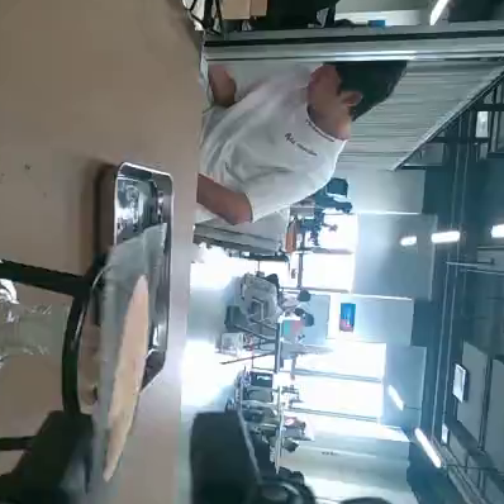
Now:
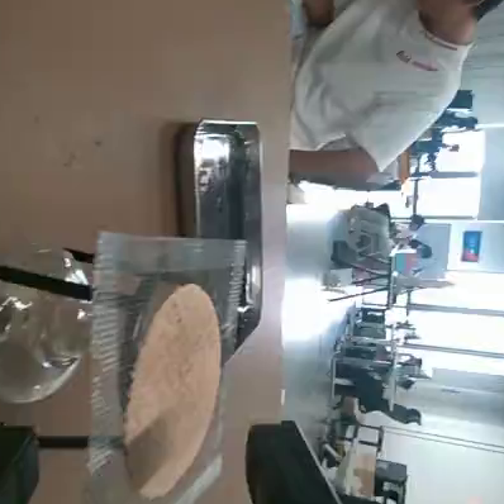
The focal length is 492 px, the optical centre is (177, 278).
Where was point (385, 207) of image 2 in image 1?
[274, 276]
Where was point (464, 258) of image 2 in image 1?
[341, 328]
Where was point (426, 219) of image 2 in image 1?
[309, 290]
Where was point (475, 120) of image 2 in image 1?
[350, 205]
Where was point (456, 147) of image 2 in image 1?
[334, 227]
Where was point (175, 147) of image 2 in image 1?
[96, 185]
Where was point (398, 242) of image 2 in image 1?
[285, 310]
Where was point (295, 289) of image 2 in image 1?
[192, 349]
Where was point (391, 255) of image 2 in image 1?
[279, 321]
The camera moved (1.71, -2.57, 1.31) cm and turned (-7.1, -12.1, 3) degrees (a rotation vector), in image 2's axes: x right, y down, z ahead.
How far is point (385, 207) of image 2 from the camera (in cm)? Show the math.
Same point in image 1: (274, 276)
Lens distortion: small
With the camera's turn undone = (274, 276) rotated by (7.1, 12.1, -3) degrees = (388, 204)
Shift in x = 388 - 385 = 3 px, too small to triangulate
Depth ≈ 594.3 cm
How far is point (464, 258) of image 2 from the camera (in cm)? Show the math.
Same point in image 1: (341, 328)
Lens distortion: small
With the camera's turn undone = (341, 328) rotated by (7.1, 12.1, -3) degrees = (467, 256)
Shift in x = 467 - 464 = 3 px, too small to triangulate
Depth ≈ 605.6 cm
